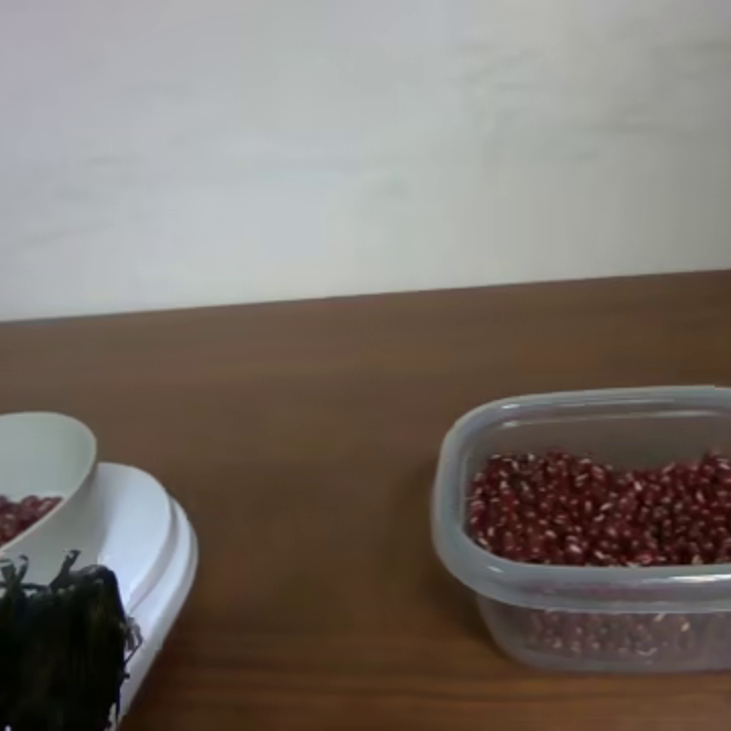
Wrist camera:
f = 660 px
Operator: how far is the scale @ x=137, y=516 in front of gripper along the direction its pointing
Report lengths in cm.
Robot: around 19.0 centimeters
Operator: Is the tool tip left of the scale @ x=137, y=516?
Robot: no
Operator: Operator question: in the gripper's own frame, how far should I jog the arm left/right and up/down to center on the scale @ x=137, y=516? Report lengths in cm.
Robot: 15.5 centimeters to the left, 13.1 centimeters down
